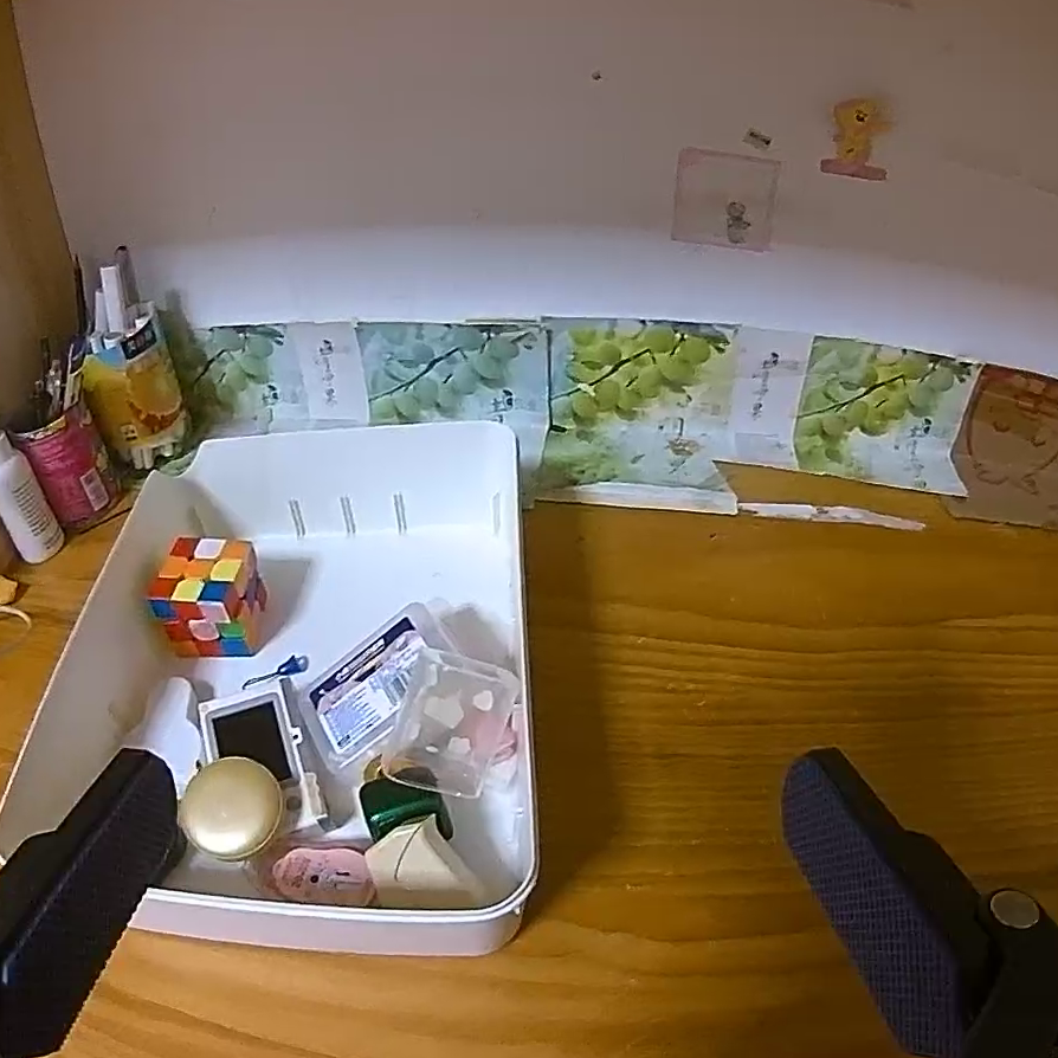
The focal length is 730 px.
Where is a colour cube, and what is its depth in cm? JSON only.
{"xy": [204, 595], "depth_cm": 41.8}
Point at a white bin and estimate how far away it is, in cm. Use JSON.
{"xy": [361, 521], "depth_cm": 52.0}
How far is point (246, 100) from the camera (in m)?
0.458
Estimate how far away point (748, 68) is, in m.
0.390
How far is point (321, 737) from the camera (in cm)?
36.8
